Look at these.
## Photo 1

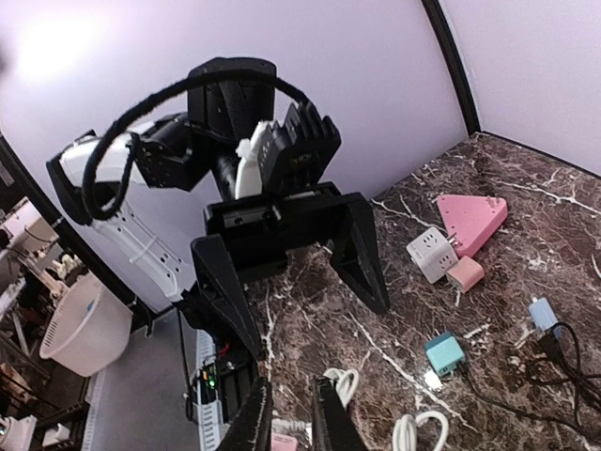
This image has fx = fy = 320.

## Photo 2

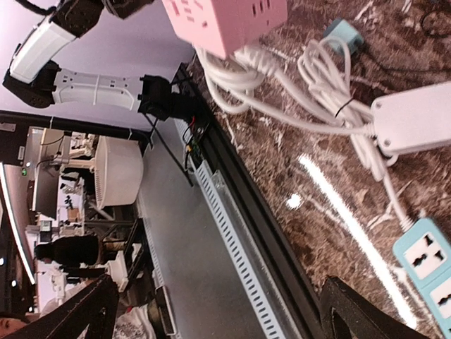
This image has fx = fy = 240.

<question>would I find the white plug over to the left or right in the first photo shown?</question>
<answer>right</answer>
